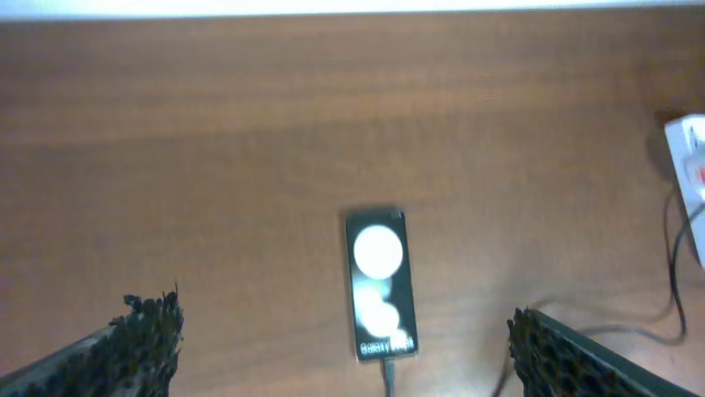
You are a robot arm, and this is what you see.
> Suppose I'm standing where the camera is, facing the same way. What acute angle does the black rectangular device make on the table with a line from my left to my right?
85°
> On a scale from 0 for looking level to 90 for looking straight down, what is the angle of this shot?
77°
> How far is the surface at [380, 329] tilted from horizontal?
1°
